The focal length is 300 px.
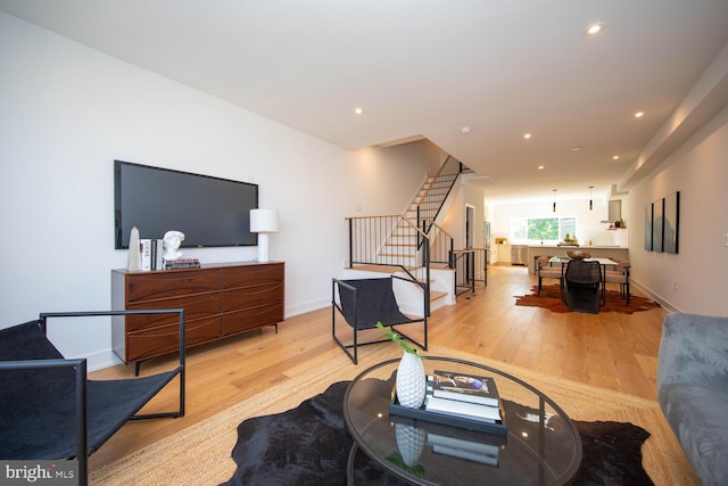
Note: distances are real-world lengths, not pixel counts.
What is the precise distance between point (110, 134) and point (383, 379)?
305 centimetres

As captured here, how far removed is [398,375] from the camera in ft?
4.35

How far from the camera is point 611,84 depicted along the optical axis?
2967mm

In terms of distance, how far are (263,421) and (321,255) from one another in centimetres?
308

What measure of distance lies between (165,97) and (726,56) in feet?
15.9

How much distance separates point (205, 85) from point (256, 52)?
0.93 m

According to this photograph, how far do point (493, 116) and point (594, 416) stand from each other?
3.25m

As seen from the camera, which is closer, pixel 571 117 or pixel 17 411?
pixel 17 411

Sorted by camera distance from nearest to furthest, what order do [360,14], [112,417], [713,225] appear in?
[112,417]
[360,14]
[713,225]

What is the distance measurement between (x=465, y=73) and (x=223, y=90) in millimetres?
2489

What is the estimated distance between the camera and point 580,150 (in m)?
5.16

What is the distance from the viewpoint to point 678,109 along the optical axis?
342cm

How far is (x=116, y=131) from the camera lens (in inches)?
105

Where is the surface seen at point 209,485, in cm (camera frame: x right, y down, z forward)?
(-70, 110, 136)

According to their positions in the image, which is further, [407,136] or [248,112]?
[407,136]

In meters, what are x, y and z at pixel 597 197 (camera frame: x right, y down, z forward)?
(8.42, -1.64, 10.80)

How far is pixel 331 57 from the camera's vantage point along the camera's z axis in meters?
2.58

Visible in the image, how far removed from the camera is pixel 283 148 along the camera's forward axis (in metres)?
4.14

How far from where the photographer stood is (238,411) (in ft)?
6.35

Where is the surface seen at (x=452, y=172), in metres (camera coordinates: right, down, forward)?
(2.65, -2.12, 9.02)

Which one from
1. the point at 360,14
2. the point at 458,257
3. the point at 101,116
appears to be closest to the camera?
the point at 360,14

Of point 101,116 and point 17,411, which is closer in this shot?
point 17,411

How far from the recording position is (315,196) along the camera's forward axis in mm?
4652
